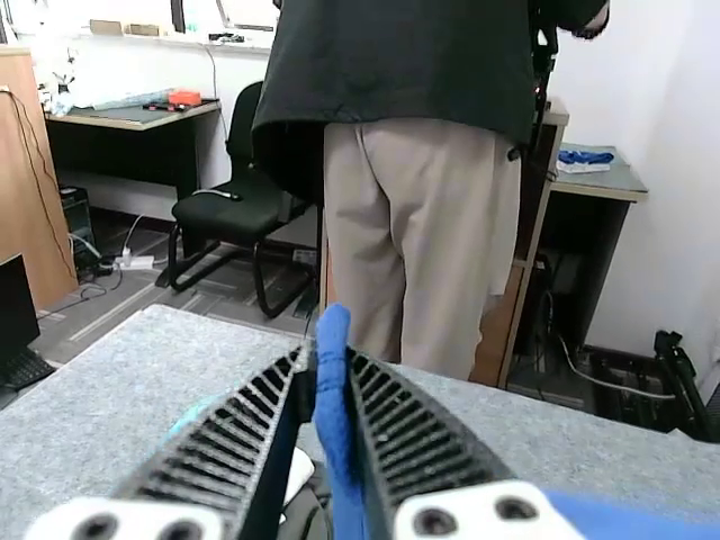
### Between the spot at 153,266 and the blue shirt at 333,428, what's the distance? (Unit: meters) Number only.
2.41

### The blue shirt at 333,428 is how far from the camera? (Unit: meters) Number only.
0.11

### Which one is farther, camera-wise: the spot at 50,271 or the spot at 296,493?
spot at 50,271

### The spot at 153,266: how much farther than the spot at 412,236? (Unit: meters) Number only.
1.52

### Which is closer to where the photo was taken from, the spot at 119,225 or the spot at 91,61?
spot at 91,61

